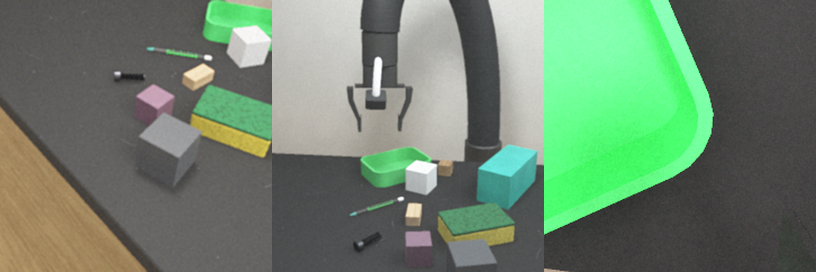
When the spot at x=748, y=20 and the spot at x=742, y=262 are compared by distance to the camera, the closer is the spot at x=748, y=20.
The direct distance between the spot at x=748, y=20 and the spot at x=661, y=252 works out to 10.1 centimeters.
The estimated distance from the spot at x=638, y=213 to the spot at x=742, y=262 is 5.2 centimeters.
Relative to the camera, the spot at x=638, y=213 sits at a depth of 19.4 centimeters.
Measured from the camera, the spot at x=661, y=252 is 20.3 centimeters away.
